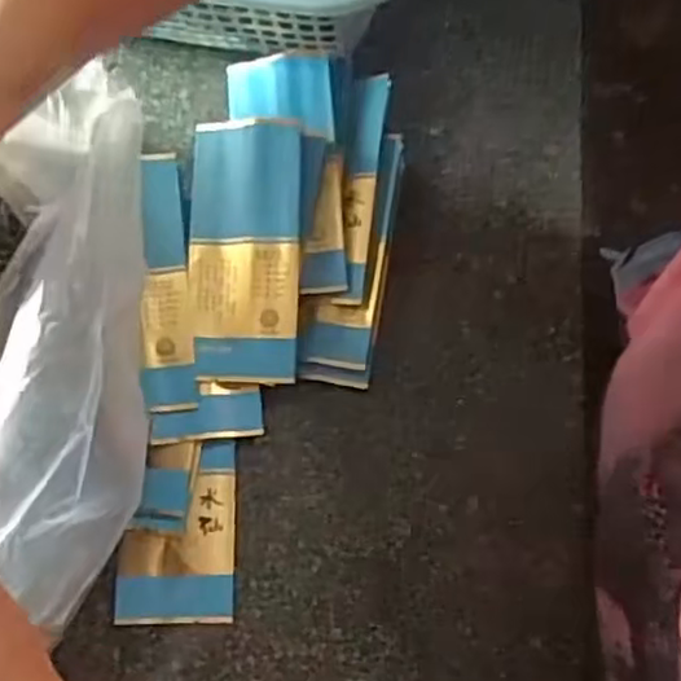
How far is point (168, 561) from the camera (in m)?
0.388
